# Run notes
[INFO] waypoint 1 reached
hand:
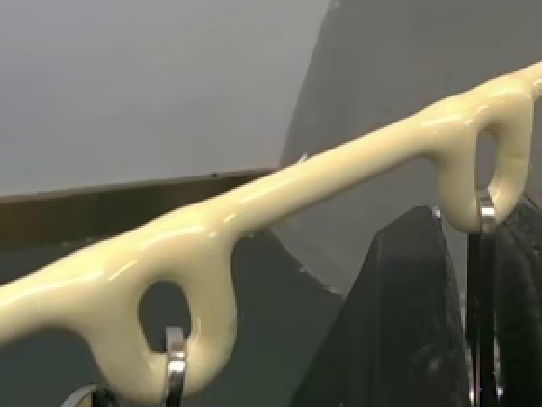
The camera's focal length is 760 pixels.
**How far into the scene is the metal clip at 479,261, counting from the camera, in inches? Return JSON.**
{"estimate_in": 3.2}

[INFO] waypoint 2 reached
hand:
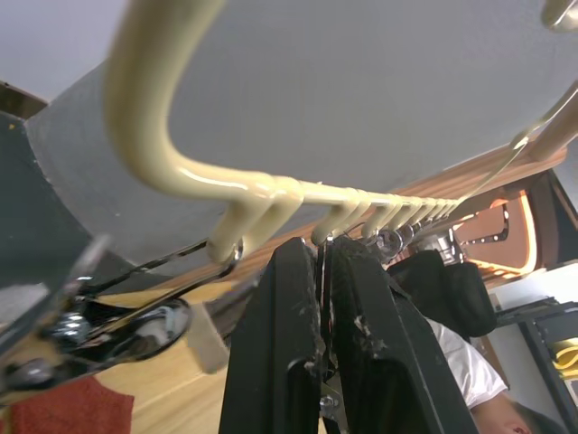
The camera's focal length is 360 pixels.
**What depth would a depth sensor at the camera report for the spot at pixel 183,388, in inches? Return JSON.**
{"estimate_in": 14.2}

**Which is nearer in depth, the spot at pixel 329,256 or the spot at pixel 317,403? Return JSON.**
{"estimate": "spot at pixel 317,403"}

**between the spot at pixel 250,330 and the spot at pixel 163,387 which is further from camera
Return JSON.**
{"estimate": "spot at pixel 163,387"}

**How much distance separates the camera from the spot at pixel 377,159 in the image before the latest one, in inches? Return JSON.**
{"estimate_in": 3.2}

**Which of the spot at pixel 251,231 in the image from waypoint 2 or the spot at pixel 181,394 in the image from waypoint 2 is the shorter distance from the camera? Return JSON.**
{"estimate": "spot at pixel 251,231 in the image from waypoint 2"}

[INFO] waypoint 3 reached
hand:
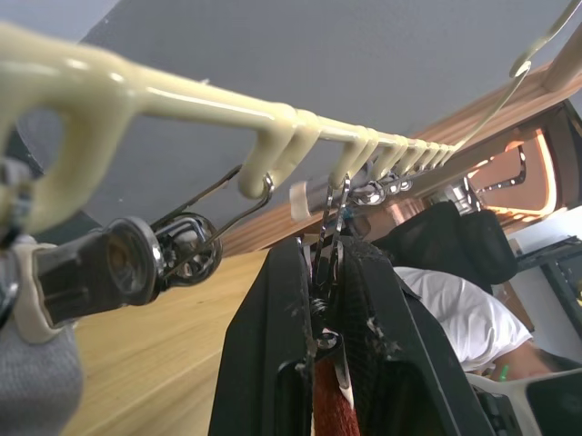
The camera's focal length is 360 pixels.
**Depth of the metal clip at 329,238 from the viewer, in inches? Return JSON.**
{"estimate_in": 3.7}

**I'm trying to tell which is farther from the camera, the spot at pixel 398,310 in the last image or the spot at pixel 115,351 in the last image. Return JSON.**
{"estimate": "spot at pixel 115,351 in the last image"}

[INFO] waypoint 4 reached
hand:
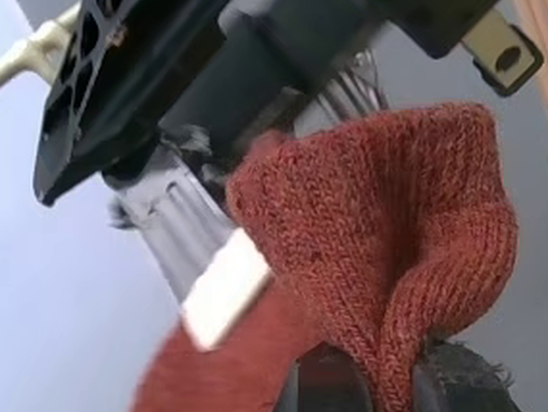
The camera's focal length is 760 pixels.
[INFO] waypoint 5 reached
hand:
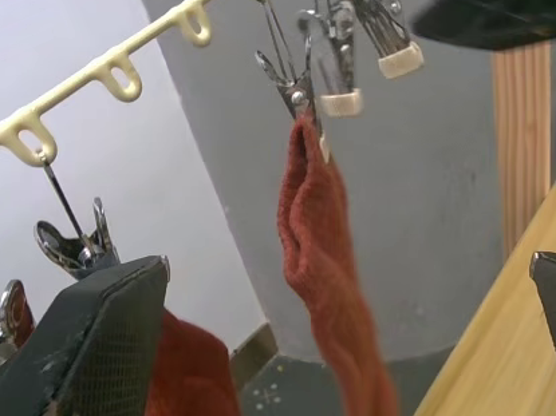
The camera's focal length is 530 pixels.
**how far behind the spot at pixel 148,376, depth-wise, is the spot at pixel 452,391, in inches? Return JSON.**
{"estimate_in": 9.3}

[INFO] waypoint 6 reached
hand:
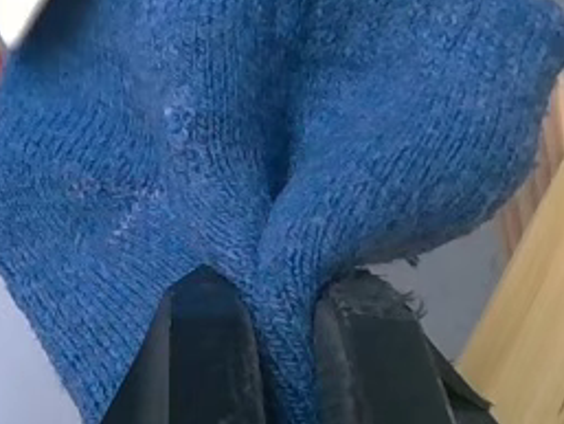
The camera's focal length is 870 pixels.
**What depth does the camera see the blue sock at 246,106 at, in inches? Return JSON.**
{"estimate_in": 4.2}

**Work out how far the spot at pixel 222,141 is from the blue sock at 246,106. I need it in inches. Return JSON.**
{"estimate_in": 0.2}

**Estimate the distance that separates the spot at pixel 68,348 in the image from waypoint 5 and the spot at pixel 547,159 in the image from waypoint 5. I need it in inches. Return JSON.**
{"estimate_in": 19.5}

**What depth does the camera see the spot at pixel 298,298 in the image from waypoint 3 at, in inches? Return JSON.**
{"estimate_in": 2.7}

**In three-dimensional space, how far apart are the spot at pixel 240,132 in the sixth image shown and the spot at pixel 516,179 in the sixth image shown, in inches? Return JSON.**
{"estimate_in": 1.3}

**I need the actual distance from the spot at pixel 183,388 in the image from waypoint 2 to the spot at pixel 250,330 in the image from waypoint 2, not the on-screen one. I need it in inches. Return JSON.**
{"estimate_in": 13.6}

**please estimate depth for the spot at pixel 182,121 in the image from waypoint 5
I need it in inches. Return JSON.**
{"estimate_in": 39.4}

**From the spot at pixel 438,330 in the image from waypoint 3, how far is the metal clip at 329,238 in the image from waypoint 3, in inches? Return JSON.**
{"estimate_in": 1.4}

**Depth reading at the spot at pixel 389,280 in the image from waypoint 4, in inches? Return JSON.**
{"estimate_in": 3.6}

